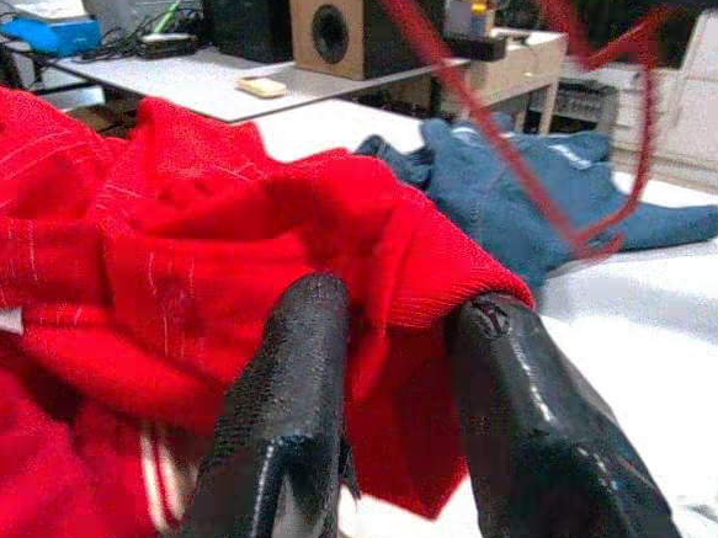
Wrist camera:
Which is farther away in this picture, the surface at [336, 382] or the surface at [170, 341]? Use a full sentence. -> Between the surface at [336, 382] and the surface at [170, 341], the more distant from the lens is the surface at [170, 341].
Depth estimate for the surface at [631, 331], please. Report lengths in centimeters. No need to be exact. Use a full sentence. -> Relative to the camera, the surface at [631, 331] sits at a depth of 34 centimetres.
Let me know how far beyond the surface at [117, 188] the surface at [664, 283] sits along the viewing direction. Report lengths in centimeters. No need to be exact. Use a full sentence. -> The surface at [664, 283] is farther from the camera than the surface at [117, 188] by 22 centimetres.
